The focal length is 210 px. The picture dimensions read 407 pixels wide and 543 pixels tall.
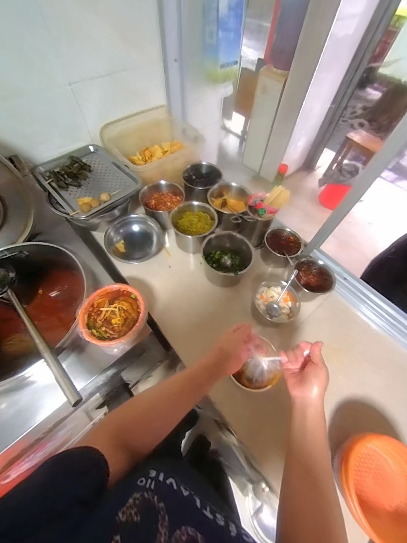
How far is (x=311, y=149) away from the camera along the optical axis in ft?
7.42

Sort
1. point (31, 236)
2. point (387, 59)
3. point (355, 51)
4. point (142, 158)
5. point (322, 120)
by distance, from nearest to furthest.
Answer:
point (387, 59) → point (31, 236) → point (142, 158) → point (355, 51) → point (322, 120)

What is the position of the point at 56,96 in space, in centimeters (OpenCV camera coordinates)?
(-48.6, -57.6, 68.3)

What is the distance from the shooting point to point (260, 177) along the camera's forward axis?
7.707 feet

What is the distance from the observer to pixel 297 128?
7.058 feet

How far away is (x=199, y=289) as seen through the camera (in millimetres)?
773

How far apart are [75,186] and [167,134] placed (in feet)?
1.68

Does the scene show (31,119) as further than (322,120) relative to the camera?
No

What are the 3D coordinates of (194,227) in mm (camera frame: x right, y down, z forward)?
(-39, -184, 863)

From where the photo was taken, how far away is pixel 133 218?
2.481 feet

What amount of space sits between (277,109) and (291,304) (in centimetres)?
194.4

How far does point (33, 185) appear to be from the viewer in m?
0.74

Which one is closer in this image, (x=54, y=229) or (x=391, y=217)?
(x=54, y=229)

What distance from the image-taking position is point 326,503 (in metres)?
0.31

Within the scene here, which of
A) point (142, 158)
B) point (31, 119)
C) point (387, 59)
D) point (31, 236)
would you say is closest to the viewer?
point (387, 59)

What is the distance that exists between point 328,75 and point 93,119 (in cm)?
207.8

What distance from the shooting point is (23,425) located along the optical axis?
20.70 inches

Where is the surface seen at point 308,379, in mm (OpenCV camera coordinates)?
(205, 212, 405)

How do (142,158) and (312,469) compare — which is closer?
(312,469)

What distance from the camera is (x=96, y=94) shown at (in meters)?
0.77

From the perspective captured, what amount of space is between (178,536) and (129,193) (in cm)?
78.3

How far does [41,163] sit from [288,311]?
3.320 ft

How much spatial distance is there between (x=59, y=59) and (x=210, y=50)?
553 mm
